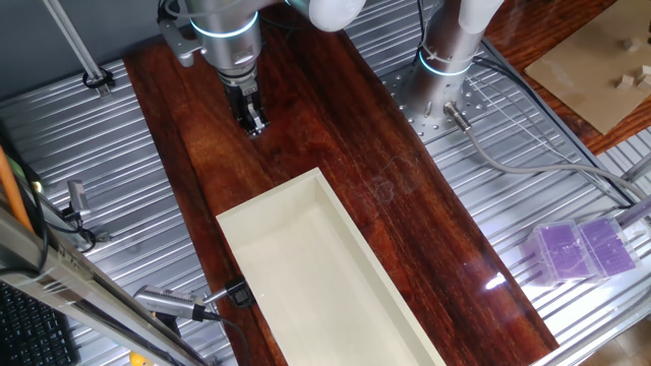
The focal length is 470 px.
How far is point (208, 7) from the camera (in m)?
0.638
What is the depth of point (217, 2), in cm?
63.1
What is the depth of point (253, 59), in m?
0.751
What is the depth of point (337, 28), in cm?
66.2
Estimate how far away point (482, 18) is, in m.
0.938
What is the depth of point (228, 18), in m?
0.658
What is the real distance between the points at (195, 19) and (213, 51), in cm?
5.6
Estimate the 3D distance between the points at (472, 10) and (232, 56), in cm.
48.0
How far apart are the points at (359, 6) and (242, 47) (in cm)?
18.8
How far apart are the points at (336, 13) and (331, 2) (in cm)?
2.1
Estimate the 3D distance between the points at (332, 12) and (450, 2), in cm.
40.3
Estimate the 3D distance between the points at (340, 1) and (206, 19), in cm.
19.0
